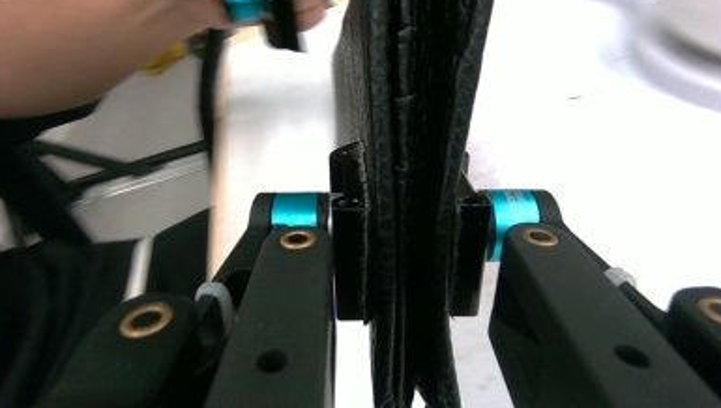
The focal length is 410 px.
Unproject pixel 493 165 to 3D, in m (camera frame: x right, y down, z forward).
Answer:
(0.083, -0.024, 0.252)

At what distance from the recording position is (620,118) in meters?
0.251

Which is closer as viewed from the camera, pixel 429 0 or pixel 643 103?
pixel 429 0

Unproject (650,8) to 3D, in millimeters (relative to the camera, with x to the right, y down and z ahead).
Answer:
(220, -148, 303)

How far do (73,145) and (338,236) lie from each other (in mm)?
1906

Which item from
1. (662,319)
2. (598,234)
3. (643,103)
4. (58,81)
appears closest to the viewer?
(662,319)

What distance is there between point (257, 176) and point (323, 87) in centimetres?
11.5

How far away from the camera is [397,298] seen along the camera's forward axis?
0.285ft

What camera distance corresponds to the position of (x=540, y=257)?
72 millimetres

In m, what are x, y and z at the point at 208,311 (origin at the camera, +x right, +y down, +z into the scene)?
(-0.025, 0.018, 0.068)

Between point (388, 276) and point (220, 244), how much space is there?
219 mm

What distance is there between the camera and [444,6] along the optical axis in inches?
2.77

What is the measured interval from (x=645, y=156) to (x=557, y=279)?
21.0 cm

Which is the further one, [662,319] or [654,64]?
[654,64]

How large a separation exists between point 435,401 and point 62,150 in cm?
147.1

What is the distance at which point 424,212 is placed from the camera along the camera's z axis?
8.3 cm

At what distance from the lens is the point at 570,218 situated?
213 mm

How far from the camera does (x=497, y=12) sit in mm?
386

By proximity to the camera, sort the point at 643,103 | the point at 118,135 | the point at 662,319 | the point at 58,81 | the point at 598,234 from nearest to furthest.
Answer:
the point at 662,319
the point at 598,234
the point at 643,103
the point at 58,81
the point at 118,135

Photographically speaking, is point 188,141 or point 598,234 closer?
point 598,234

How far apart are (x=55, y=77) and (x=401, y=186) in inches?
14.70

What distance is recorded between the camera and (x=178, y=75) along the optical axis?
1810mm

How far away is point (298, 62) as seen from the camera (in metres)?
0.423
